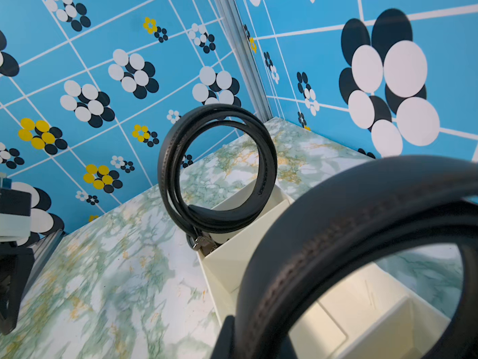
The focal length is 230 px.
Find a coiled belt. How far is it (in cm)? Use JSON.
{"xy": [200, 221], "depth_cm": 25.0}
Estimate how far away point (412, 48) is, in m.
0.242
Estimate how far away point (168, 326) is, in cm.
27.6
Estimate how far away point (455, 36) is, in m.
0.205
